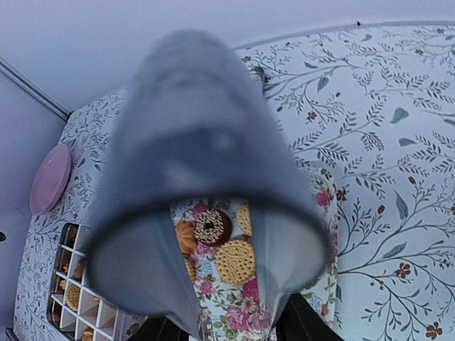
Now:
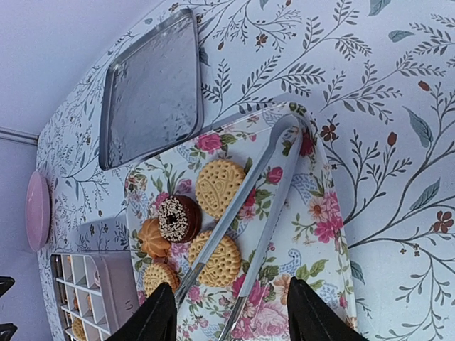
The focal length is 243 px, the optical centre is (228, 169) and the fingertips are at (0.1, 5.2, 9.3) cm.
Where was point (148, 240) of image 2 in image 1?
[180, 237]
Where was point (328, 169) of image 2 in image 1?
[336, 217]
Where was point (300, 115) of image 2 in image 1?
[326, 178]
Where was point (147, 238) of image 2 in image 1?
[179, 235]
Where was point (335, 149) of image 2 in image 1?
[342, 207]
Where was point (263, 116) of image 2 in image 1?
[301, 171]
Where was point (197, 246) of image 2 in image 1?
[224, 250]
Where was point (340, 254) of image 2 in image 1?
[330, 275]
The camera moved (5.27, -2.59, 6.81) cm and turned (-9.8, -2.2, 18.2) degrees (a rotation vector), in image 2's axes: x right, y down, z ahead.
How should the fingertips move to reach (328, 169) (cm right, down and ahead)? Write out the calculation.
In image 1: (336, 217)
Lens distortion: too large to triangulate
Estimated depth ~ 14.8 cm
Right of the camera ~ 6.4 cm
Down from the camera ~ 0.0 cm
Offset = (right, down, depth) - fingertips = (6.4, 0.0, 14.8) - (0.1, 5.2, 9.3) = (6.3, -5.2, 5.5) cm
Between the fingers? no
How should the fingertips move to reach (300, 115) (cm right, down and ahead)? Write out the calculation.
In image 1: (326, 178)
Lens distortion: too large to triangulate
Estimated depth ~ 16.6 cm
Right of the camera ~ 5.2 cm
Down from the camera ~ -3.8 cm
Offset = (right, down, depth) - fingertips = (5.2, -3.8, 16.6) - (0.1, 5.2, 9.3) = (5.1, -9.0, 7.3) cm
Between the fingers? no
